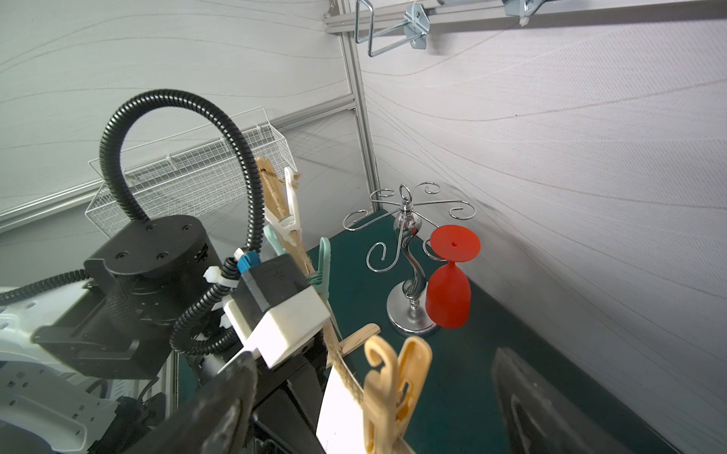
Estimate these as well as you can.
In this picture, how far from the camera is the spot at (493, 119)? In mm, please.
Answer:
442 mm
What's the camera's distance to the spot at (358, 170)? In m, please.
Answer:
0.877 m
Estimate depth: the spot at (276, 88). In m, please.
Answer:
0.648 m
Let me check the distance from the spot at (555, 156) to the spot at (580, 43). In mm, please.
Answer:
137 mm
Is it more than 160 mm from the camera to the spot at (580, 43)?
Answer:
Yep
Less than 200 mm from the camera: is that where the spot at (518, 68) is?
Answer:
Nope
